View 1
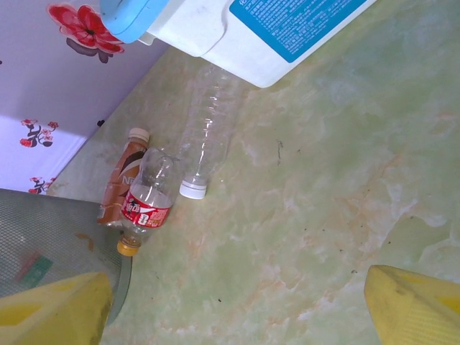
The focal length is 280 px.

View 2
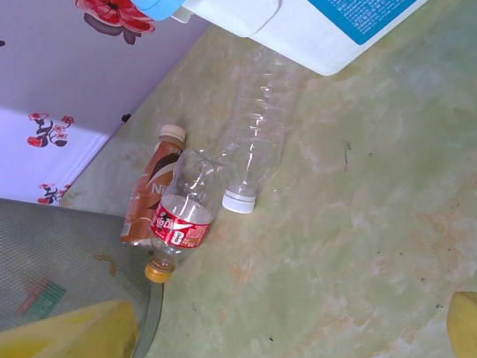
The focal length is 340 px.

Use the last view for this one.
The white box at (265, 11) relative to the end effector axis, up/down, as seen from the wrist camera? up 3.1 in
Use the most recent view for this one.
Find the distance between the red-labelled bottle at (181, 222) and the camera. 14.1 in
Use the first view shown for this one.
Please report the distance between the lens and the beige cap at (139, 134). 18.1 in
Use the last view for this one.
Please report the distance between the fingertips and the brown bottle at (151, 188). 14.4 in
